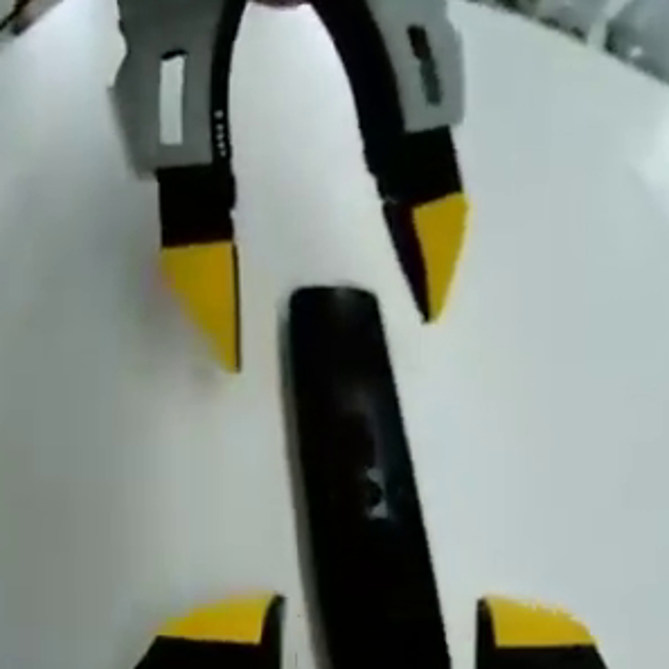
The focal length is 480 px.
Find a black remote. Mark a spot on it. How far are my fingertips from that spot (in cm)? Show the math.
Where the fingertips would meet: at (412, 558), depth ≈ 12.8 cm
Black remote: at (381, 622), depth ≈ 13.2 cm
Forward = object depth − fingertip depth = 13.2 − 12.8 = 0.4 cm
Right of the fingertips ≈ -0.8 cm
Down from the fingertips ≈ 2.5 cm
Straight-line distance = √(forward² + right² + down²) = √(0.4² + (-0.8)² + 2.5²) = 2.7 cm
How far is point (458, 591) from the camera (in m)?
0.16
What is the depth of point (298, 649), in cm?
13.4
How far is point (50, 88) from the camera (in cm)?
24.8
